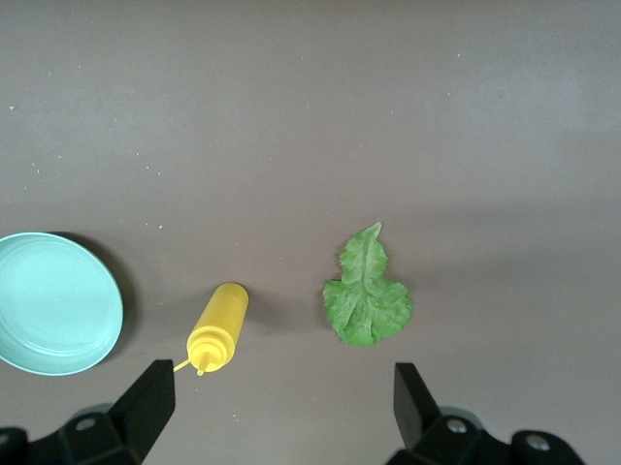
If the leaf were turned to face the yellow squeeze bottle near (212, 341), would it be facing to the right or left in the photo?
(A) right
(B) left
(B) left
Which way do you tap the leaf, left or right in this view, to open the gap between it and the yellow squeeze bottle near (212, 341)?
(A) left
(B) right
(B) right
